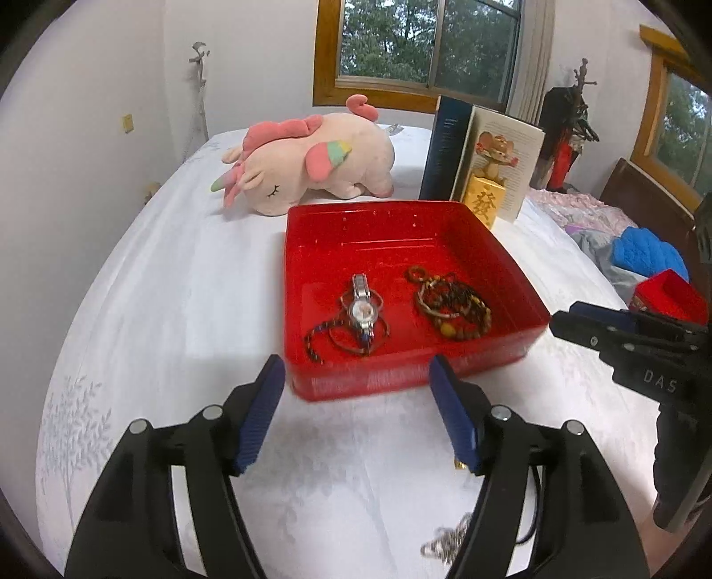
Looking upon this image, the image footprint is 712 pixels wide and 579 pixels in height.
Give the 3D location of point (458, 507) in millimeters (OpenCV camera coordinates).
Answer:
(83, 176, 163)

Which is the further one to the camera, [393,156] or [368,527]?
[393,156]

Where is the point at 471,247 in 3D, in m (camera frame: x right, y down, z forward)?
(0.159, -0.064, 0.352)

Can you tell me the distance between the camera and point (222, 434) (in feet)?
0.221

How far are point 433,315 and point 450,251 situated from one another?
0.144 m

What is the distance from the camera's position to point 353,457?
0.197 meters

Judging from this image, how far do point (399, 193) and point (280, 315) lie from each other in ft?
1.195

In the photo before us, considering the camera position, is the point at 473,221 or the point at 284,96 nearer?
the point at 473,221

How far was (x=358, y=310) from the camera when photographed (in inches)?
11.21

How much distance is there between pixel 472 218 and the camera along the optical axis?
34.6cm

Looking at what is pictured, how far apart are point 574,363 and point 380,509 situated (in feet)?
0.930

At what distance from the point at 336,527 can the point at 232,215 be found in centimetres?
47.4

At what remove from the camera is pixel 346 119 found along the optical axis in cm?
39.5

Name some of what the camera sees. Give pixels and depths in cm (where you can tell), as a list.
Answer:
- watch (363,310): 28.5 cm
- white cloth (178,312): 28.7 cm
- red tray (525,285): 25.8 cm
- silvery chain (447,541)

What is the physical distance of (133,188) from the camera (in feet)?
3.261

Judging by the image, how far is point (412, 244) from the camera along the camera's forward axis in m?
0.398

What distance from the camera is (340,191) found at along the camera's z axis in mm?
460
